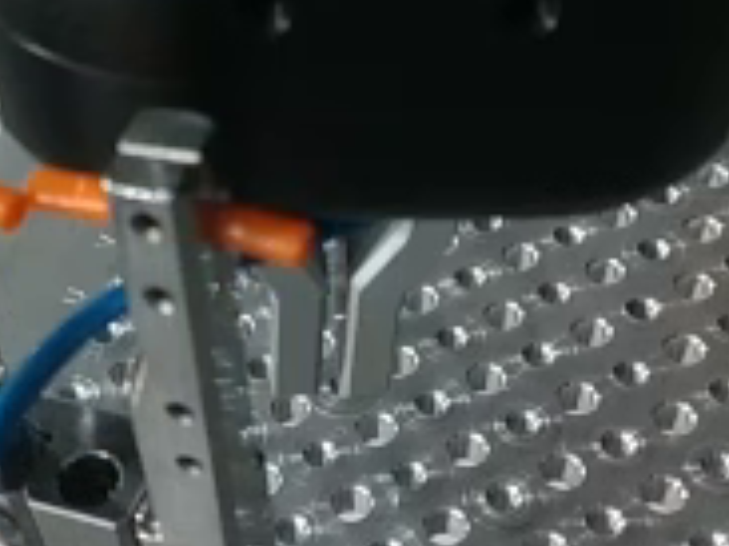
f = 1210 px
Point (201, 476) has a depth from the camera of 9.5 cm.
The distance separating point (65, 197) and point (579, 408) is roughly 21.2 cm.
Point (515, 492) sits 26.3 cm from the camera.
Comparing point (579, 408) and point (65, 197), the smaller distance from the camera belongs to point (65, 197).
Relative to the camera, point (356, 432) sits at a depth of 27.6 cm.
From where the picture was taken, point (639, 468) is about 26.6 cm away.
